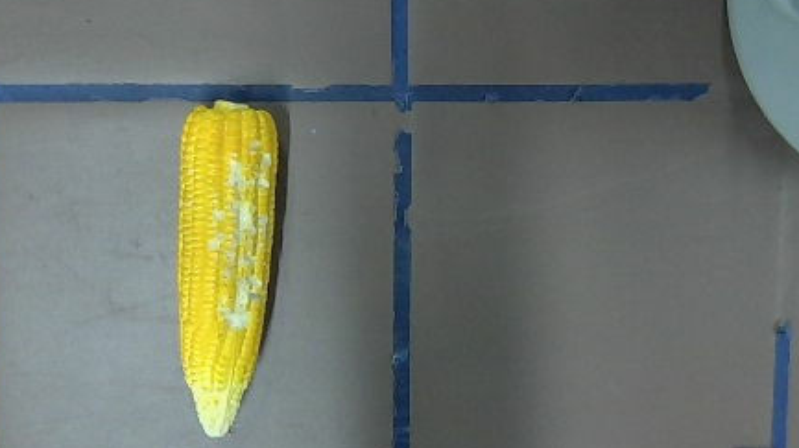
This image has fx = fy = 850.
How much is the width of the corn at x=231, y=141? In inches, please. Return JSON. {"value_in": 2}
